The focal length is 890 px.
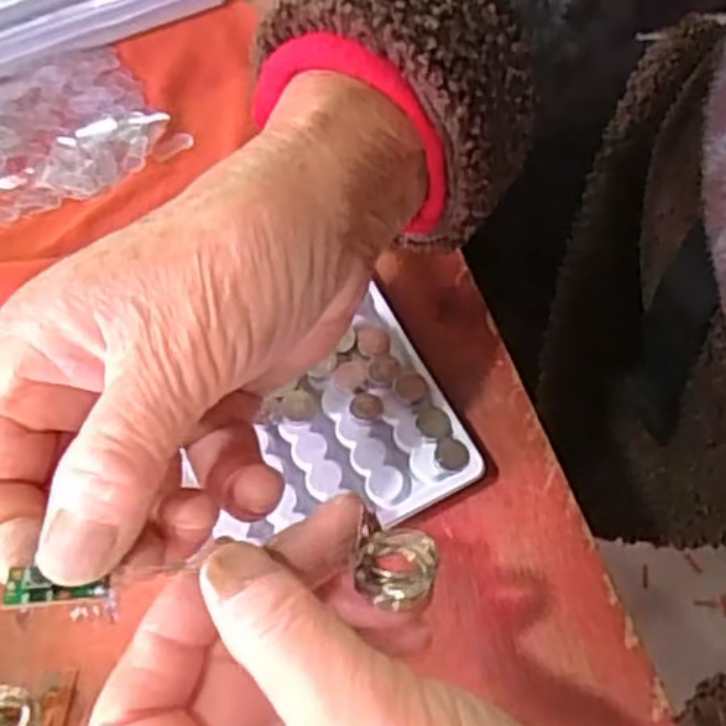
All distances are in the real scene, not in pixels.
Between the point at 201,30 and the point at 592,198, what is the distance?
201mm

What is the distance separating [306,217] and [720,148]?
0.133 meters

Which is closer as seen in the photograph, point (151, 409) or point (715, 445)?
point (151, 409)

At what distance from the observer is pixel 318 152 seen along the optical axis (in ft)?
0.770

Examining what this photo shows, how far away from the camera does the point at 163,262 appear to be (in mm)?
221

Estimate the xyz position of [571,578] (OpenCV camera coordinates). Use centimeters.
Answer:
(6.7, 6.8, 27.8)

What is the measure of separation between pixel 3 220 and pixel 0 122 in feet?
0.173

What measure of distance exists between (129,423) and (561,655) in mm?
147

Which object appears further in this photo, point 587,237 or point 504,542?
point 587,237

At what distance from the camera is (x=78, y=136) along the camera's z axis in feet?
1.297

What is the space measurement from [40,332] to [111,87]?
0.721 ft

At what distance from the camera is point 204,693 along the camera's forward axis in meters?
0.215

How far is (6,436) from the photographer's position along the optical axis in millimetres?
231

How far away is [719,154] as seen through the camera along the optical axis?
10.35 inches

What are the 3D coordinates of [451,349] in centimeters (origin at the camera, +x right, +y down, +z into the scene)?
(3.3, -0.5, 32.3)

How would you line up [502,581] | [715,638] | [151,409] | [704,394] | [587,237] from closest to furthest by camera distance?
[151,409] < [502,581] < [704,394] < [587,237] < [715,638]

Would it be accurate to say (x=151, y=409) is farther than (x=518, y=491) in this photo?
No

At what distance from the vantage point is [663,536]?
1.286 ft

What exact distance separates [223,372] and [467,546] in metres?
0.113

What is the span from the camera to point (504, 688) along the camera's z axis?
0.870ft

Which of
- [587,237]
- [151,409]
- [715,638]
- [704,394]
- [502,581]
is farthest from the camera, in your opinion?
[715,638]

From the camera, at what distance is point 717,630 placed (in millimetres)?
747

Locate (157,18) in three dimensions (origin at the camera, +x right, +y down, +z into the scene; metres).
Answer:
(-0.092, -0.159, 0.423)
